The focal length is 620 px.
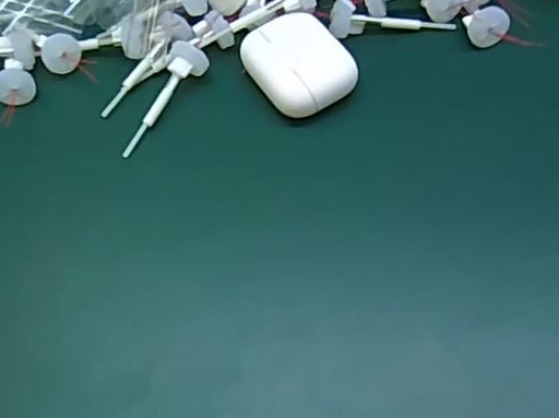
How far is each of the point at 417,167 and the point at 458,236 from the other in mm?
42

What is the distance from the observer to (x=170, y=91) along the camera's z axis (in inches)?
12.69

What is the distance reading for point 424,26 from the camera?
0.34 meters

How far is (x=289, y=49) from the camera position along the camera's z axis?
1.014 ft

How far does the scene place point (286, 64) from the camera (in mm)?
304

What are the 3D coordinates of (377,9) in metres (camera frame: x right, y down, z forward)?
(0.053, -0.109, 0.336)

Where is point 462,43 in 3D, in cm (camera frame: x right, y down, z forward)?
(9.9, -9.0, 33.5)

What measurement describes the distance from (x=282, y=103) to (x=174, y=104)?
0.06 metres

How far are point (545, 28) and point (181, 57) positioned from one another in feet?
0.66

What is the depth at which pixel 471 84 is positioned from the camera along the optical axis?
32.8 centimetres

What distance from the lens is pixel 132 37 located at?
33.3 centimetres

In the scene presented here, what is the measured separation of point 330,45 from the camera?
316mm

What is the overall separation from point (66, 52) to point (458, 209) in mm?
227

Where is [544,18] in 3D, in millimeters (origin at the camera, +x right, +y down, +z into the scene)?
(148, -106, 344)

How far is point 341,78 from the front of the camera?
31.1 cm

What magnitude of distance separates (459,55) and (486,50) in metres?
0.01

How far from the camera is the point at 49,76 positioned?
343 mm

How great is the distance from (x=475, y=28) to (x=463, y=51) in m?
0.01
